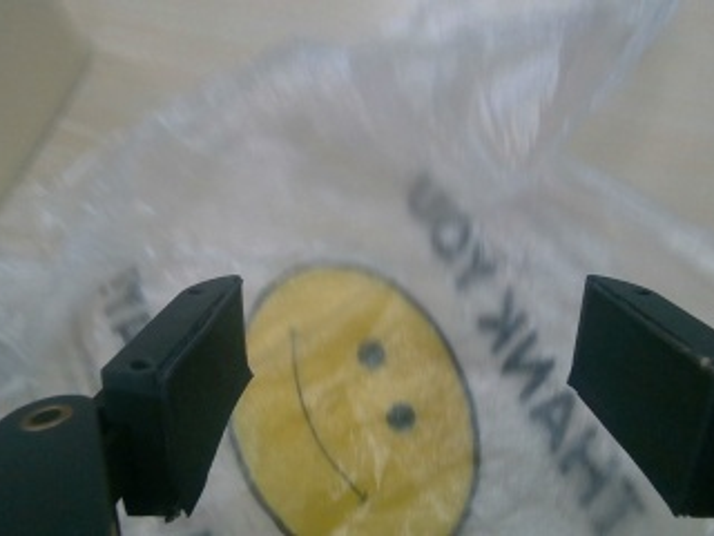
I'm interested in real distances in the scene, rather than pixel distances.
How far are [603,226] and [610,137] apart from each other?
0.039 meters

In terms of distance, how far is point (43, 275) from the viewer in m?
0.171

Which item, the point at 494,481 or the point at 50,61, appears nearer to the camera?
the point at 494,481

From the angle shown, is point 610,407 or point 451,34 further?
point 451,34

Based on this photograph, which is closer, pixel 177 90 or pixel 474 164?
pixel 474 164

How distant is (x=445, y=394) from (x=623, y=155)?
0.367 ft

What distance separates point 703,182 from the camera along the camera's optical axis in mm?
170

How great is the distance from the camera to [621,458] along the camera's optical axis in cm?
13.6

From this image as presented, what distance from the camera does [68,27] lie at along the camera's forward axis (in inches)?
7.70

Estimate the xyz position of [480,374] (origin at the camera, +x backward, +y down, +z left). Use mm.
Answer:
(-148, 32, -38)

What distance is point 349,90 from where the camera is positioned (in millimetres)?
197

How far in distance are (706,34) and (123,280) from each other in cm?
25.0

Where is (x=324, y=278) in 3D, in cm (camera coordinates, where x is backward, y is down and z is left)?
(-16.3, 0.3, 1.1)

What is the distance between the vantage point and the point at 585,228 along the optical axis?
0.165 m

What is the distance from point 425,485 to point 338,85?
0.152 metres

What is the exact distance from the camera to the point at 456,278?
161mm

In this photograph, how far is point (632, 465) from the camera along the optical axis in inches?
5.32
